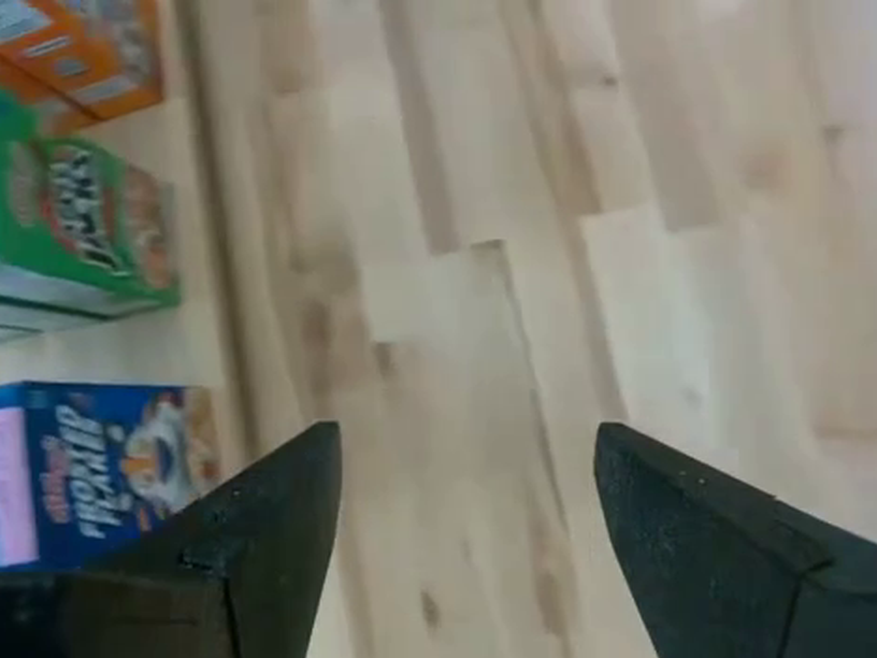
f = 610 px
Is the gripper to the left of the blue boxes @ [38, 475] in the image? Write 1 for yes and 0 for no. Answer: 0
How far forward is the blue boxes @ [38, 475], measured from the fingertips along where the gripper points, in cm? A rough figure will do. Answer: Close to 9 cm.
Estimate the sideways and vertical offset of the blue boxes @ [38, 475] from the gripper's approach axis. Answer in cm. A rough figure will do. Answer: It's 15 cm to the left and 6 cm down.
